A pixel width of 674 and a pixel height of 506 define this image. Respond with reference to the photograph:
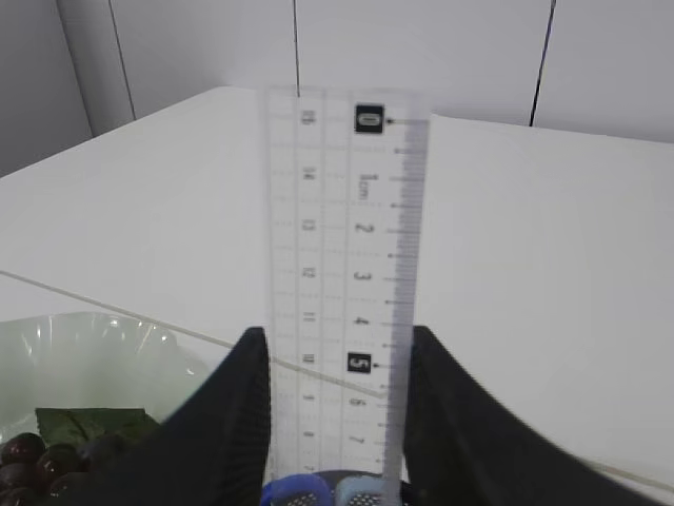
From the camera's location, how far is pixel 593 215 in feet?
1.733

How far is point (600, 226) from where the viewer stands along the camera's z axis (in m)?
0.512

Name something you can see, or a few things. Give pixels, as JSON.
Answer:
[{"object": "clear ruler", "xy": [342, 242]}]

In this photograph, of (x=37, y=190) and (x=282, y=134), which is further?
(x=37, y=190)

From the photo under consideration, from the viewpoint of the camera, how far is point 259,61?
0.948 metres

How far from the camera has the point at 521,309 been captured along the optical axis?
1.328 ft

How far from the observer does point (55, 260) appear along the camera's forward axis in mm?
485

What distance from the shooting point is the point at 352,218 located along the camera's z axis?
9.9cm

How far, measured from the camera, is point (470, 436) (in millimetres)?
75

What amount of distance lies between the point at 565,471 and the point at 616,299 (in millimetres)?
398

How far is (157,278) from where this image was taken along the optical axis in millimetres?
456

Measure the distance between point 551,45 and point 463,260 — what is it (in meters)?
0.429

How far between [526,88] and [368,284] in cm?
74.6

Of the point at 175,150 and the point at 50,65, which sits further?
the point at 50,65

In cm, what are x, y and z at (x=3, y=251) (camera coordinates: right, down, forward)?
(-32.3, 1.7, 50.3)

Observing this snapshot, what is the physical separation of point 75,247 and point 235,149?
0.887ft

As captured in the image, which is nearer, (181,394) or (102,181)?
(181,394)

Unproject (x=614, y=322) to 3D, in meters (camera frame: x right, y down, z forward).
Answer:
(0.207, 0.066, 0.391)
